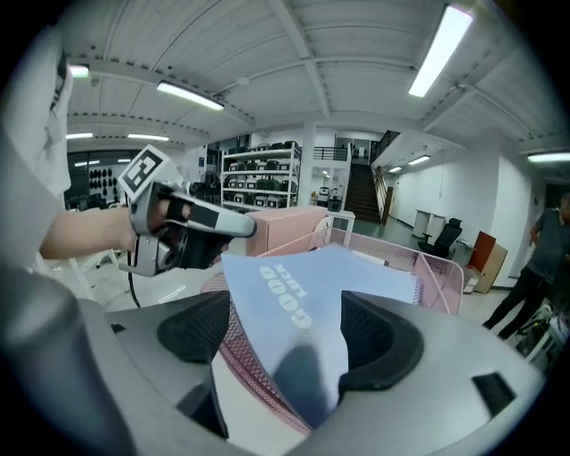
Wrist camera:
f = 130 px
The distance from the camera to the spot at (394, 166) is 4466 mm.
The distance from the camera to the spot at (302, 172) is 3028 mm.
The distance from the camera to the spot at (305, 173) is 3001 mm.
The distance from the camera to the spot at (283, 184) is 2876 mm.
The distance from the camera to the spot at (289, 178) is 2650 mm.
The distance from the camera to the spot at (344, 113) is 2219 mm.
